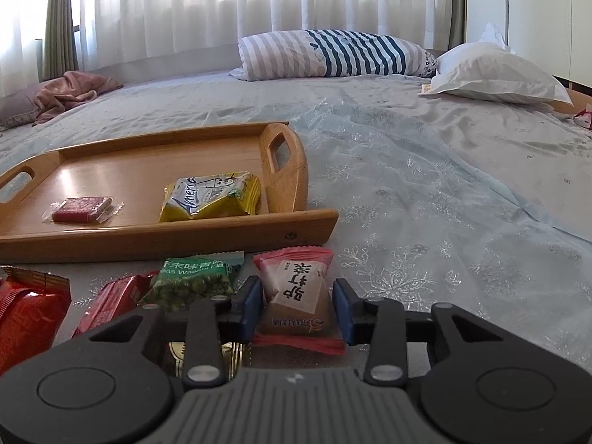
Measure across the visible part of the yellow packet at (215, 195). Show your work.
Actual span ≈ 7.3 cm
Endpoints: (164, 200), (260, 191)
Span in pixels = √((260 − 164)² + (200 − 191)²) = 96 px
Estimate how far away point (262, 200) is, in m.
0.251
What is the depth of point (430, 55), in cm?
122.8
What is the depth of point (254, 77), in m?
1.084
